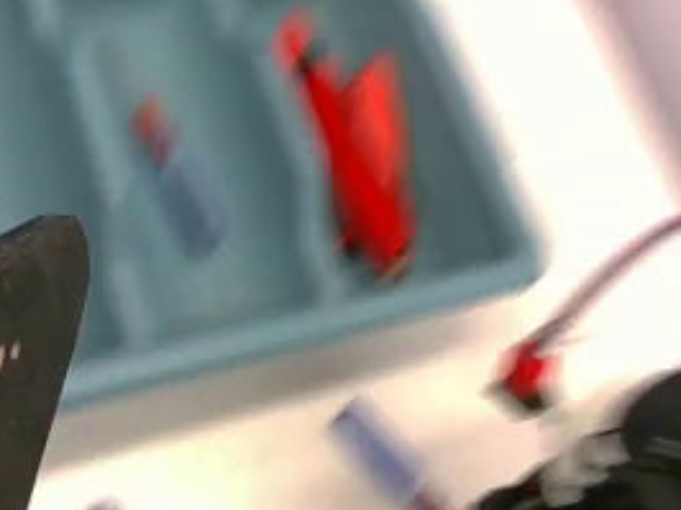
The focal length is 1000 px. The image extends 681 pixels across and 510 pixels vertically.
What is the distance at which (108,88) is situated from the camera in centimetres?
62.0

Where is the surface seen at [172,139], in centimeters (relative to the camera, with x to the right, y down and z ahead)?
(-10.2, -7.1, 61.9)

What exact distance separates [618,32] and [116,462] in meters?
0.63

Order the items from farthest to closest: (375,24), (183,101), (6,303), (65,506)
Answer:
(375,24) > (183,101) > (65,506) > (6,303)

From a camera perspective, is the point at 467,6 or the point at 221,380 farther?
the point at 467,6

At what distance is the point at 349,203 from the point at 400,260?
4.8cm

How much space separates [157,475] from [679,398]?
282 mm

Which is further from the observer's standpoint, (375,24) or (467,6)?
(467,6)

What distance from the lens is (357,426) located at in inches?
24.19

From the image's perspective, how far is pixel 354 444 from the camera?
612 millimetres

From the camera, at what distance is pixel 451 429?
651mm

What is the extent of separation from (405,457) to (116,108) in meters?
0.27

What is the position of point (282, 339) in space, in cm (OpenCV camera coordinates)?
(-2.8, 4.1, 51.9)

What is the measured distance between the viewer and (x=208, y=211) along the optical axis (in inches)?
24.07

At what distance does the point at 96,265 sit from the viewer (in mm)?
537

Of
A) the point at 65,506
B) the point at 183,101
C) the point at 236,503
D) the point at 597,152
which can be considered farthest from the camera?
the point at 597,152

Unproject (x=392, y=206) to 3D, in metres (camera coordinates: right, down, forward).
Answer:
(0.034, -0.032, 0.642)

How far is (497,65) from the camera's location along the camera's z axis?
0.82 metres

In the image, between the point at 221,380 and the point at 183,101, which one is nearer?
the point at 221,380

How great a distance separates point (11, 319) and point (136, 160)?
0.49 metres

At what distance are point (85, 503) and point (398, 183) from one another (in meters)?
0.27

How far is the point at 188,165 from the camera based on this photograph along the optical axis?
2.030 feet

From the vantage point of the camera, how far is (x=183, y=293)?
589 millimetres
